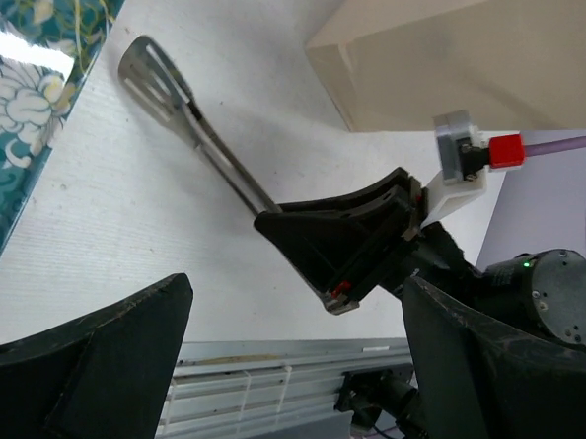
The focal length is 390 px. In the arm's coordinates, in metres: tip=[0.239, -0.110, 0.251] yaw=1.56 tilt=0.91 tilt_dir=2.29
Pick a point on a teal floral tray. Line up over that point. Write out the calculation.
Teal floral tray: pixel (51, 38)
Going straight down, the gripper lands at: (101, 190)
Gap right in the picture ≈ -0.015 m
Gap up in the picture ≈ 0.112 m
Picture right, in the arm's axes = (cos(yaw), sin(yaw)) = (cos(1.56), sin(1.56)) = (0.011, 1.000)
Picture up, in the arm's axes = (-sin(yaw), cos(yaw)) = (-1.000, 0.011)
Move = gap right * picture right + gap up * picture up = -0.015 * (0.011, 1.000) + 0.112 * (-1.000, 0.011) = (-0.112, -0.014) m
Target = tip + move = (0.239, -0.110) + (-0.112, -0.014) = (0.127, -0.124) m
Length of the move = sqrt((-0.112)^2 + (-0.014)^2) = 0.113 m
Lined up before moving (within 0.02 m)? 0.113 >= 0.02, so no
